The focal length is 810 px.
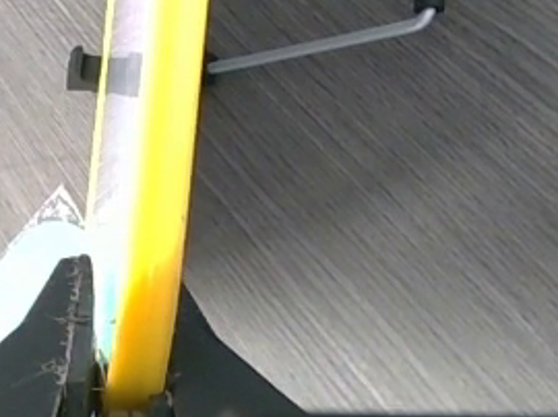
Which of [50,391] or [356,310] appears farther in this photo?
[356,310]

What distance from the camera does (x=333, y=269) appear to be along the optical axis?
1.029 feet

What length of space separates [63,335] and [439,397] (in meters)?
0.21

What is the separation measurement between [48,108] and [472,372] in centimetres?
23.9

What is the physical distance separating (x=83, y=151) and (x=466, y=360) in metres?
0.20

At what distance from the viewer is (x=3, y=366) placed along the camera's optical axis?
0.09m

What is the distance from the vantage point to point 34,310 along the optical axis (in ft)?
0.37

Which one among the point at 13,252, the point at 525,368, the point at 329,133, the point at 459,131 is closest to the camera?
the point at 525,368

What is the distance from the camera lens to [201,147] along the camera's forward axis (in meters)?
0.35

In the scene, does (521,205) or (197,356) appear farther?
(521,205)

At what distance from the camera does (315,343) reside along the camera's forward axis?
0.31 metres

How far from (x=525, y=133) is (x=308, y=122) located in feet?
0.27

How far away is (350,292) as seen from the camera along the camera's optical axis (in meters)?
0.31

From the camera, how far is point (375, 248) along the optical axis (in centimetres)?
30.7

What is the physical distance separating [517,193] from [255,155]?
10.3cm

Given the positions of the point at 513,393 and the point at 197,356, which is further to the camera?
the point at 513,393

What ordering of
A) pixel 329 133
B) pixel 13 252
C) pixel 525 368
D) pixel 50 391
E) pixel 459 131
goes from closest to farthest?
pixel 50 391, pixel 525 368, pixel 459 131, pixel 329 133, pixel 13 252

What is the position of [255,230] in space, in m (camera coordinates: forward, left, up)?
(0.332, 0.010, -0.009)

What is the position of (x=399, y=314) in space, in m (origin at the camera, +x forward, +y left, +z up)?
(0.300, -0.042, -0.038)

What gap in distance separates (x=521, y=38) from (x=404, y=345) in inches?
4.49

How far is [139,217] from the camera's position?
87 mm

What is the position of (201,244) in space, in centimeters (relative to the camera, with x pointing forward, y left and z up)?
(34.3, 3.3, -1.5)

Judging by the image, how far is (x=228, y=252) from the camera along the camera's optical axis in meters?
0.34
